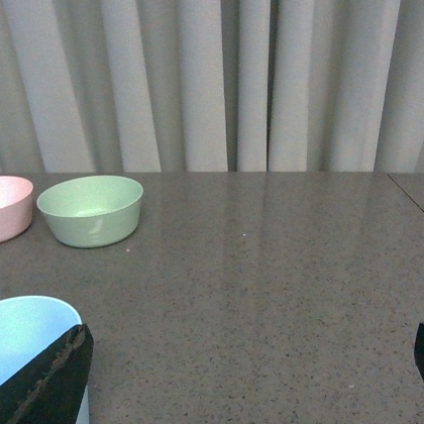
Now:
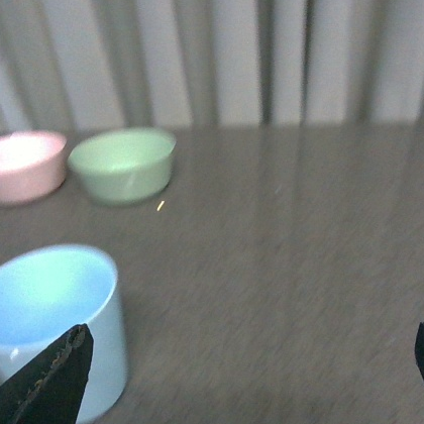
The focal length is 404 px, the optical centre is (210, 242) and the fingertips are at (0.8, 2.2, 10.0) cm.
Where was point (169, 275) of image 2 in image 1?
[135, 321]
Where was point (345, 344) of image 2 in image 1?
[308, 391]
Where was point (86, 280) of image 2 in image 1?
[48, 328]
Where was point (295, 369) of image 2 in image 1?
[259, 418]
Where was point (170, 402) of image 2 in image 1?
out of view
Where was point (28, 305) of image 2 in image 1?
out of view
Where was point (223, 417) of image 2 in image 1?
out of view
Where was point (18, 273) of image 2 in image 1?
out of view
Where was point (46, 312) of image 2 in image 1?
[6, 362]
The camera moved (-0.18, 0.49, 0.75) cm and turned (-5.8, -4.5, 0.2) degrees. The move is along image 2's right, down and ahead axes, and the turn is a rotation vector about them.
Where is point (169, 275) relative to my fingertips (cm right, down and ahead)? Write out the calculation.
Match in image 1: (135, 321)
Lens distortion: small
Without the rotation = (135, 321) rotated by (5.8, 4.5, -0.2) degrees = (168, 279)
Parallax in y = 279 - 275 = 4 px, too small to triangulate
Depth by eye ~ 36.2 cm
Right of the camera = (x - centre x) * depth / focal length = (169 - 210) * 36.2 / 404 = -3.7 cm
Down from the camera = (y - centre y) * depth / focal length = (275 - 242) * 36.2 / 404 = 3.0 cm
Offset = (right, down, depth) - fingertips = (-3.7, 3.0, 36.2) - (0.8, 2.2, 10.0) = (-4.5, 0.8, 26.2) cm
Between the fingers? no
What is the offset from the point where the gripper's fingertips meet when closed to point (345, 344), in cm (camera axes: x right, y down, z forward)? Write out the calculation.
Match in image 1: (308, 391)
Lens distortion: small
Without the rotation = (308, 391) rotated by (5.8, 4.5, -0.2) degrees = (339, 348)
Parallax in x = 339 - 345 = -6 px, too small to triangulate
Depth by eye ~ 28.6 cm
Right of the camera ~ 9.7 cm
Down from the camera ~ 7.3 cm
Offset = (right, down, depth) - fingertips = (9.7, 7.3, 28.6) - (0.8, 2.2, 10.0) = (8.9, 5.1, 18.6) cm
Between the fingers? no
